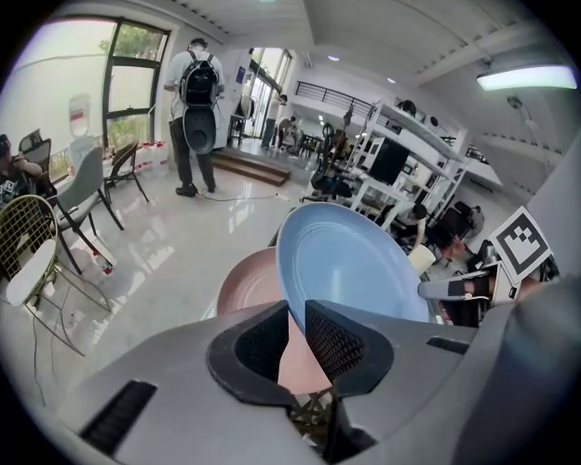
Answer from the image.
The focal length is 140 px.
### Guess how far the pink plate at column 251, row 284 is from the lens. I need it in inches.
9.7 inches.

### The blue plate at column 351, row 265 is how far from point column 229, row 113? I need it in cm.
389.5 centimeters.

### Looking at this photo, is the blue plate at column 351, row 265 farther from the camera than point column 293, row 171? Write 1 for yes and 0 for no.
0

